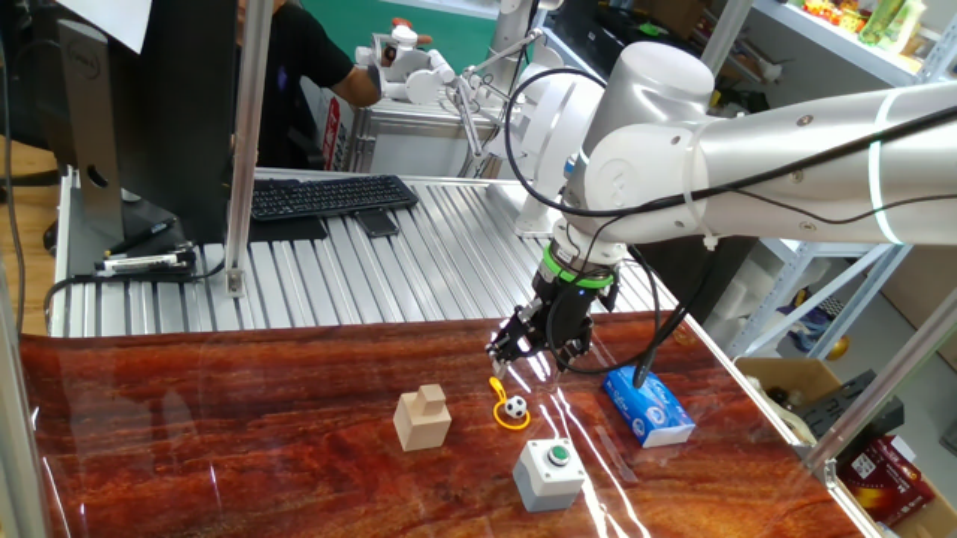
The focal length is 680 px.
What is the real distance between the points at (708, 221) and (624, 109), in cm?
20.0
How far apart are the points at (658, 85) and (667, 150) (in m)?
0.14
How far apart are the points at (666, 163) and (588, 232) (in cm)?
22.9
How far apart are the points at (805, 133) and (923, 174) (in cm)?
7.6
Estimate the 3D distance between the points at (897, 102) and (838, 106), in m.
0.04
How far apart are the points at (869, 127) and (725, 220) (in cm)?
11.4
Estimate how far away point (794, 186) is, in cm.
44.4
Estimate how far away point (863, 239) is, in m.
0.44
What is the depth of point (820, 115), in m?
0.44
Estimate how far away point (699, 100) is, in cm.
61.2
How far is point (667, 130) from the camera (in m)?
0.53
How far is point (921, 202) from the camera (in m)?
0.39
